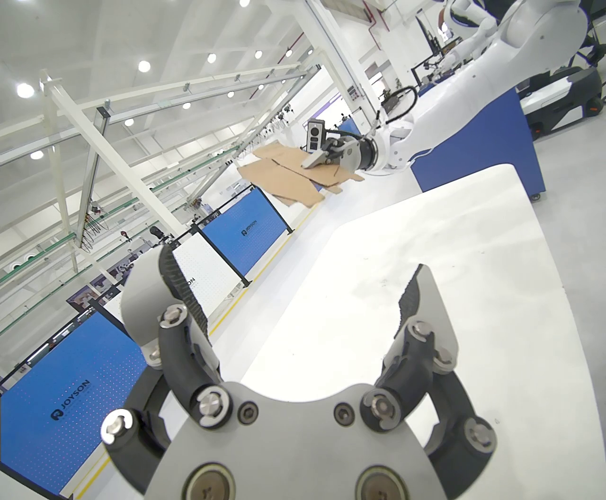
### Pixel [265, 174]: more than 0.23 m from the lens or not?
Yes.

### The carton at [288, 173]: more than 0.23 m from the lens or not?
Yes.

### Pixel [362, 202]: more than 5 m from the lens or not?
No.

